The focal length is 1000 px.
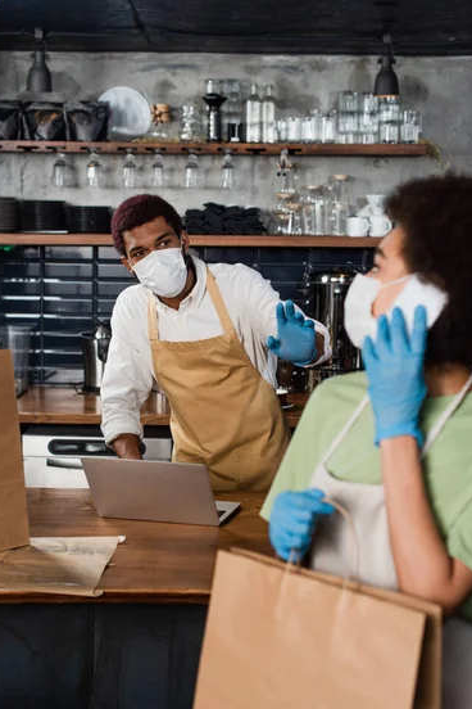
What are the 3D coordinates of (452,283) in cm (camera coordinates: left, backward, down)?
(-31, -143, -10)

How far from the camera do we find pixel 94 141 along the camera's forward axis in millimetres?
5390

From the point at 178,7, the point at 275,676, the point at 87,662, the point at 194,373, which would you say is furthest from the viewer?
the point at 178,7

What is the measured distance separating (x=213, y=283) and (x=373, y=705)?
2087mm

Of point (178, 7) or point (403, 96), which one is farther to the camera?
point (403, 96)

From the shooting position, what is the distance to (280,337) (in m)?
2.87

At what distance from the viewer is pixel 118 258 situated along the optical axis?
562 cm

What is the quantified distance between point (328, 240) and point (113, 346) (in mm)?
2270

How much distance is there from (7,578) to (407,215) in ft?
3.90

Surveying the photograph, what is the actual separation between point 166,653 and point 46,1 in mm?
3452

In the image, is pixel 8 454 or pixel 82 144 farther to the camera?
pixel 82 144

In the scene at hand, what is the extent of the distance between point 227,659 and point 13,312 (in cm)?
452

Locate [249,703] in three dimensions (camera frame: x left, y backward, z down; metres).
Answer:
(-0.02, -1.45, 0.50)

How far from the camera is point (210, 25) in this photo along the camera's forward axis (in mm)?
5072

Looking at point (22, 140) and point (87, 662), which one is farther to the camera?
point (22, 140)

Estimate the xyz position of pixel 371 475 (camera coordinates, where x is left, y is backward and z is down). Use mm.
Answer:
(-206, -1535, 185)

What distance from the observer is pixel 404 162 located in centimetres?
571

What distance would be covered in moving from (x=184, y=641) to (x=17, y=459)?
549mm

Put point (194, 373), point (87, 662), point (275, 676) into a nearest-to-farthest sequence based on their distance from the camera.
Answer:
point (275, 676) → point (87, 662) → point (194, 373)

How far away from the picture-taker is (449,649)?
60.9 inches

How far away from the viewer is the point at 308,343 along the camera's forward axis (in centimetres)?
287

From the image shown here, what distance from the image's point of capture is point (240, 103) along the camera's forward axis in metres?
5.54

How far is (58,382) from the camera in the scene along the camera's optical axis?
569 centimetres
